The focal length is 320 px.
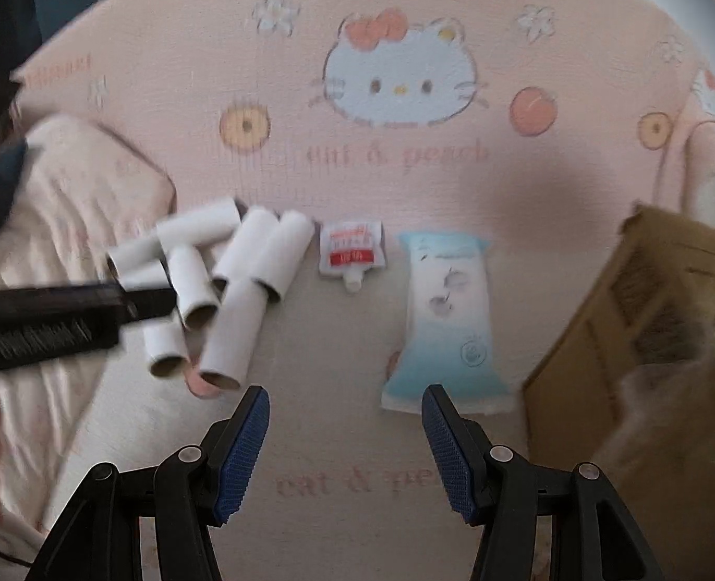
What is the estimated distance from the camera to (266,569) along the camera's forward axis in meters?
0.166

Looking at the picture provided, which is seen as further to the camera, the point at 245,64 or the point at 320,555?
the point at 245,64

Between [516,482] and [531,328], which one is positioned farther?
[531,328]

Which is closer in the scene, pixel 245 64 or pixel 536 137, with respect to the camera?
pixel 245 64

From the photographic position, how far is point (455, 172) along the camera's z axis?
34.1 centimetres

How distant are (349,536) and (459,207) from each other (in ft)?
1.171

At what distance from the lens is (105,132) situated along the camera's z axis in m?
0.255

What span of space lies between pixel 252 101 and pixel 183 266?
189 millimetres

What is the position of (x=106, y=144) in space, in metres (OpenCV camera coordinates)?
(-0.280, -0.171, 0.255)

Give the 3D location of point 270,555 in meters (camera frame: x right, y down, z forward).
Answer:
(-0.062, 0.198, 0.175)

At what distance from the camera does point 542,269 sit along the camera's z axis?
0.341 meters

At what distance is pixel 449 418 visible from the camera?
0.089 metres

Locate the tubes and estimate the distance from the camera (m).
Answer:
(233, 288), 0.306 m

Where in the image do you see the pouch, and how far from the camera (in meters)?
[353,251], 0.357 meters

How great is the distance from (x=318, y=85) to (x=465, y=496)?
0.318 m

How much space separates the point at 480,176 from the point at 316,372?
0.927ft

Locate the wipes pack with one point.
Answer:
(449, 319)

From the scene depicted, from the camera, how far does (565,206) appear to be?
0.341 m

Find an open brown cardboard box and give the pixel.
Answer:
(656, 330)

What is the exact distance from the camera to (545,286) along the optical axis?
32.4 cm

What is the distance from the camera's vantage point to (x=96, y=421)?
8.87 inches
